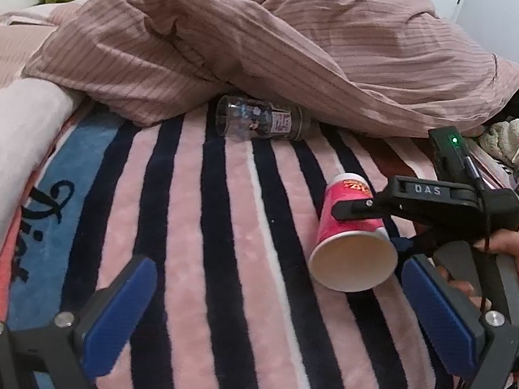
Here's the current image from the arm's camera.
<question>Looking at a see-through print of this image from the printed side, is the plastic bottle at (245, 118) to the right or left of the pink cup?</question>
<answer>left</answer>
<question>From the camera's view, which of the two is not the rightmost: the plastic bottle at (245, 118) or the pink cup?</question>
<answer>the plastic bottle</answer>
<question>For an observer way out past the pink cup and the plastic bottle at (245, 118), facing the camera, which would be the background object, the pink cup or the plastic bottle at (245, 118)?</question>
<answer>the pink cup</answer>
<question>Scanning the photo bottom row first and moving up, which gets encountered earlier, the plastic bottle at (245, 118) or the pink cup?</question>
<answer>the pink cup</answer>
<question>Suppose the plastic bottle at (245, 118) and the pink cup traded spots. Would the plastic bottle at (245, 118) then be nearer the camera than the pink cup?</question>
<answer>yes</answer>
